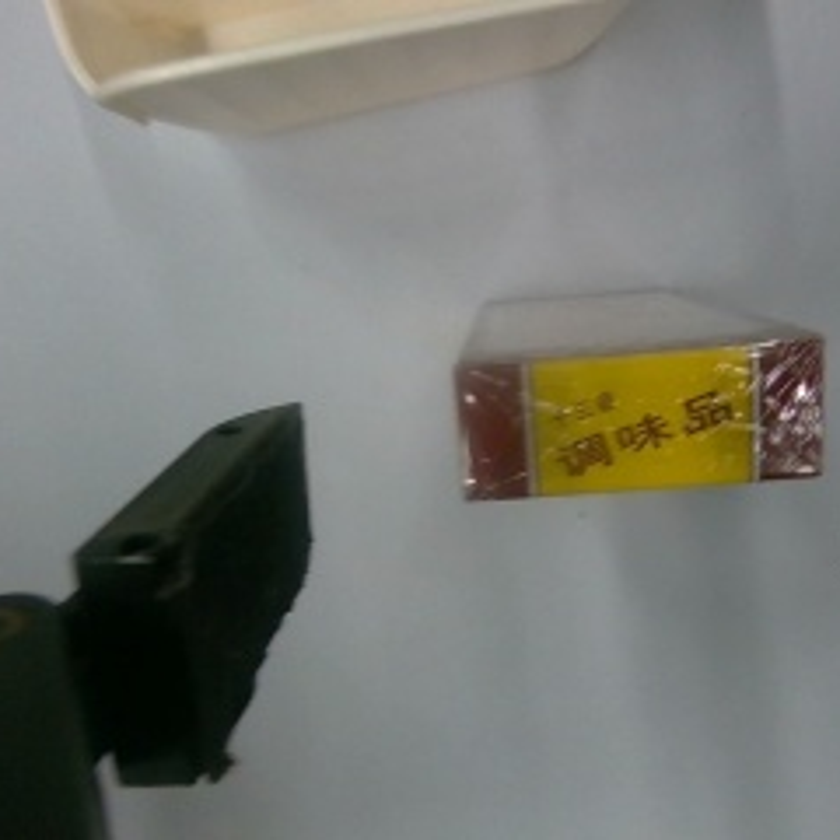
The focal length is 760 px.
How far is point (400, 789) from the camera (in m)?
0.275
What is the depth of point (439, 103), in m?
0.227
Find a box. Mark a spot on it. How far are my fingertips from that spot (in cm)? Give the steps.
Where the fingertips would meet: at (566, 463), depth: about 11.2 cm
Box: at (635, 390), depth: about 12.0 cm
Ahead = object depth - fingertip depth = 12.0 - 11.2 = 0.8 cm
Right of the fingertips: about 1.2 cm
Down from the fingertips: about -1.1 cm
Distance = sqrt(ahead^2 + right^2 + down^2) = sqrt(0.8^2 + 1.2^2 + (-1.1)^2) = 1.8 cm
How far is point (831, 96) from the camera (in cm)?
22.5
